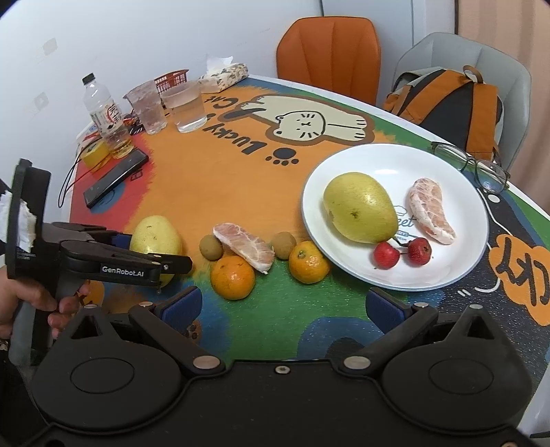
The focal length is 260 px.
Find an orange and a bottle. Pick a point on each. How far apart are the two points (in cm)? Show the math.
Orange: at (308, 266), depth ≈ 22.1 cm
Bottle: at (106, 113), depth ≈ 42.7 cm
Difference in the image plane ≈ 50.0 cm
Depth difference = 42.7 - 22.1 = 20.6 cm
Straight-line distance = √(difference in the image plane² + depth difference²) = √(50.0² + 20.6²) = 54.1 cm
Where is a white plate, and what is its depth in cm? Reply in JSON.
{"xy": [394, 165], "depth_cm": 30.0}
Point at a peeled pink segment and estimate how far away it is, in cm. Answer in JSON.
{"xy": [425, 194], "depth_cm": 25.6}
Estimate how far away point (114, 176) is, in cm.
43.6
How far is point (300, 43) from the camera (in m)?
0.941
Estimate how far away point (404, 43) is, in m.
0.744
